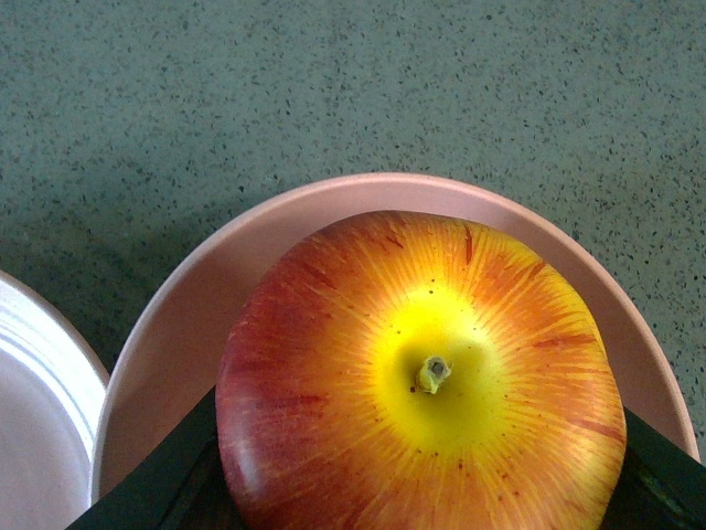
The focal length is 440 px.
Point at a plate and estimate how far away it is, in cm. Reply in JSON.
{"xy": [166, 370], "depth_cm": 10.0}
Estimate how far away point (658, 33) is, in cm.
22.3
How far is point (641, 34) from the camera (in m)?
0.22
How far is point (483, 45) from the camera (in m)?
0.21
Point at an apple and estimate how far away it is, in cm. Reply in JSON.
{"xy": [415, 378], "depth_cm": 6.8}
